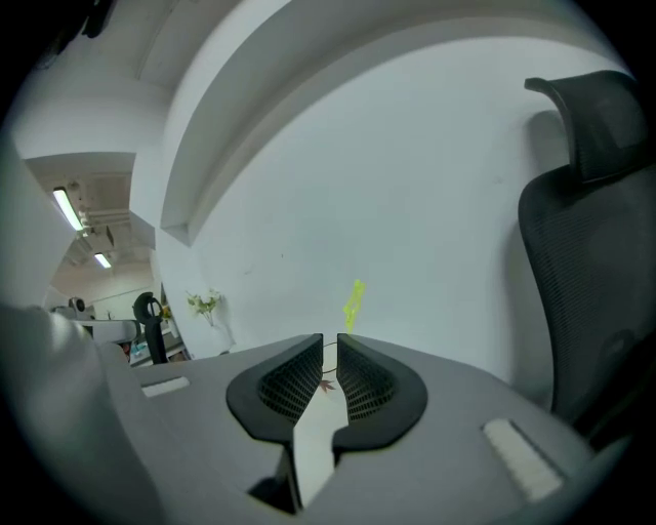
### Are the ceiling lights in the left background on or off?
They're on.

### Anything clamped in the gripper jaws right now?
Nothing clearly gripped

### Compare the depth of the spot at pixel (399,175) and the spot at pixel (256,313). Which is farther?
the spot at pixel (256,313)

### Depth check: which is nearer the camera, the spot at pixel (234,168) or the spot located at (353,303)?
the spot located at (353,303)

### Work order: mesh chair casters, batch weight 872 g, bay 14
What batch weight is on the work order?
The batch weight is 872 g.

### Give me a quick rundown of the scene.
It's a fisheye view of an indoor room, looking over a grey surface toward a white wall. Black gripper jaws are at the bottom centre, with a black mesh chair on the right. Part of another room with ceiling lights shows on the left, and there's a sprig of greenery and a yellow-green strip near the wall.

